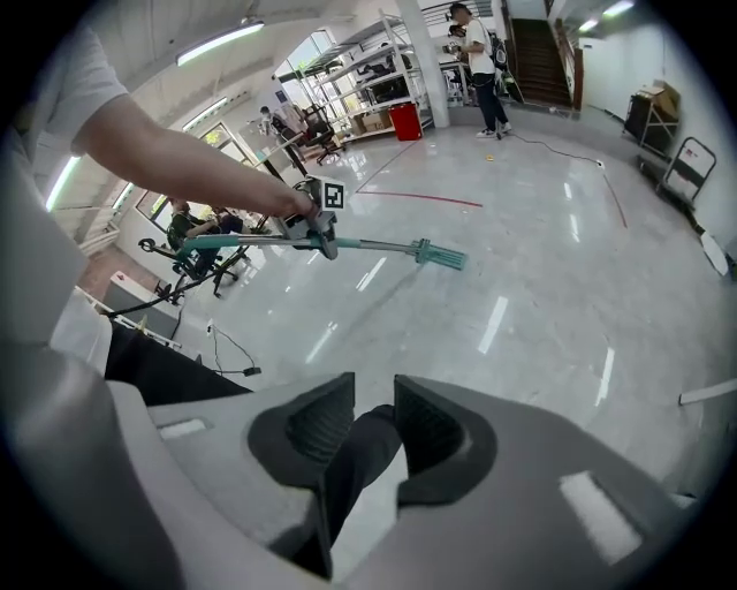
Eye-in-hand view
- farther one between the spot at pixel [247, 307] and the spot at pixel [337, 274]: the spot at pixel [247, 307]
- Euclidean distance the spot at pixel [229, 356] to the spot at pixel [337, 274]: 109.7 cm
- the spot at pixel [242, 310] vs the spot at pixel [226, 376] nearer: the spot at pixel [226, 376]
